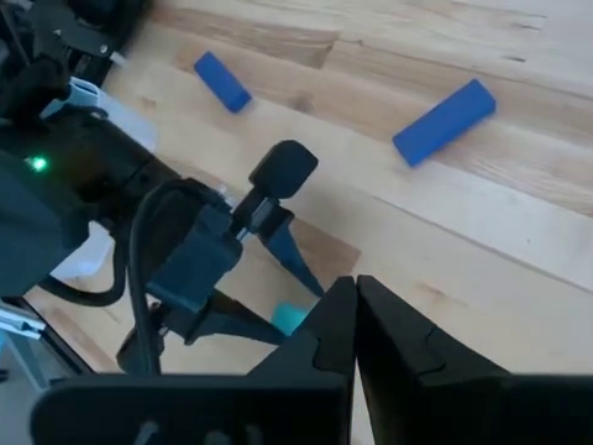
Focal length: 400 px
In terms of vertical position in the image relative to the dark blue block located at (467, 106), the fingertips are further down.
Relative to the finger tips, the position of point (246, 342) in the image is lower.
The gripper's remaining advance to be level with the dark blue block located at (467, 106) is 0.21 meters.
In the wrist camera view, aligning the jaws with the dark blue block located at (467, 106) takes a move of 0.10 meters to the right and 0.03 meters up.
